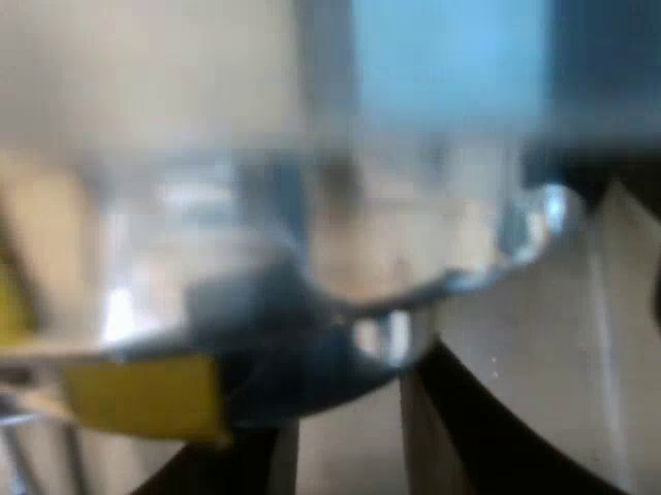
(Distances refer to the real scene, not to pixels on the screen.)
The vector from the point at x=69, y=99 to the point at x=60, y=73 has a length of 0.7 cm.
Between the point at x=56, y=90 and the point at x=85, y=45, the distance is 1.5 cm.
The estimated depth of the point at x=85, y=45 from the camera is 17.4 cm.
